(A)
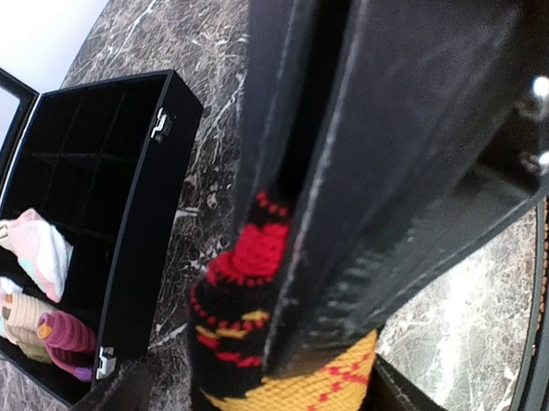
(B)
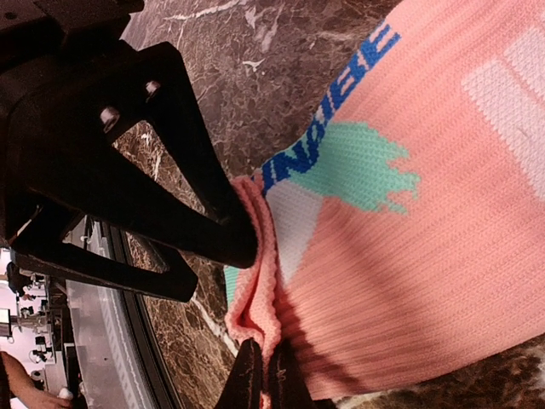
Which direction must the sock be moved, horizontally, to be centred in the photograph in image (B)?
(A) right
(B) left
B
